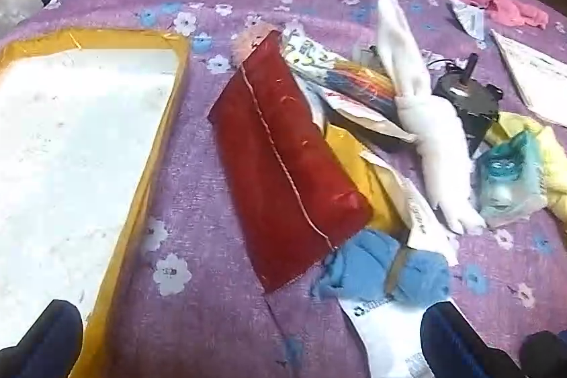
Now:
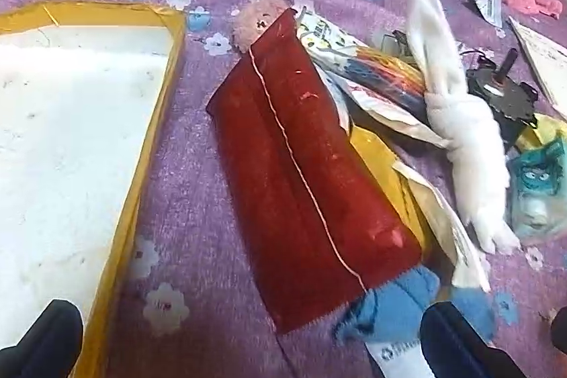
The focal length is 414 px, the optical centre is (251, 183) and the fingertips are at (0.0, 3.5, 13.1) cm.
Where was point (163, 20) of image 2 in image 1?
[170, 44]
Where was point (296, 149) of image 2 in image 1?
[277, 143]
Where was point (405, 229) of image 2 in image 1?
[363, 198]
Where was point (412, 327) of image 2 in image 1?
[378, 287]
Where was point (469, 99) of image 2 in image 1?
[433, 99]
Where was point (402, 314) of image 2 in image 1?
[367, 273]
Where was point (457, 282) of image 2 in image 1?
[413, 244]
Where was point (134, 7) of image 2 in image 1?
[146, 33]
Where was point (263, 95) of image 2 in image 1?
[252, 101]
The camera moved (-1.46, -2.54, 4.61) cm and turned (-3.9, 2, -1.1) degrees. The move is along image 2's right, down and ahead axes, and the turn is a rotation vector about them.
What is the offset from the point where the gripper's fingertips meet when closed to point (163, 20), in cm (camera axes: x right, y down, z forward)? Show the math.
In image 1: (170, 44)
Lens distortion: too large to triangulate
Depth by eye ≈ 28.0 cm
Right of the camera ≈ -6.4 cm
Down from the camera ≈ -11.9 cm
From the fingertips = (right, down, depth) - fingertips = (-6.4, -11.9, 28.0) - (0.0, 3.5, 13.1) = (-6.4, -15.4, 14.9) cm
Is that point where the fingertips would close? no
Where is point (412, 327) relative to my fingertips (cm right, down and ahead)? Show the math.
In image 1: (378, 287)
Lens distortion: too large to triangulate
Depth by eye ≈ 17.8 cm
Right of the camera ≈ 7.7 cm
Down from the camera ≈ 6.9 cm
From the fingertips = (right, down, depth) - fingertips = (7.7, 6.9, 17.8) - (0.0, 3.5, 13.1) = (7.7, 3.4, 4.7) cm
Is that point where the fingertips would close? no
